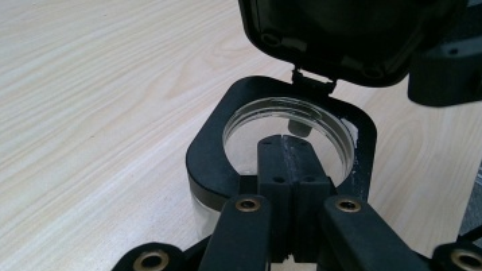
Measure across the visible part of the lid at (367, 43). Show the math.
Real span: about 7.2 cm
Opposite edges: (253, 43), (434, 43)
Apparent span = 434 - 253 = 181 px
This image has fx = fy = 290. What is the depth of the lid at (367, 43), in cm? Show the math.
Depth = focal length * real span / apparent span = 290 * 7.2 / 181 = 11.5 cm
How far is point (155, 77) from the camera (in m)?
0.263
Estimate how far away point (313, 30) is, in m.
0.113
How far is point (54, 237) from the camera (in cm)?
17.1
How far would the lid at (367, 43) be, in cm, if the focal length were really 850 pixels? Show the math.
Depth = focal length * real span / apparent span = 850 * 7.2 / 181 = 33.8 cm
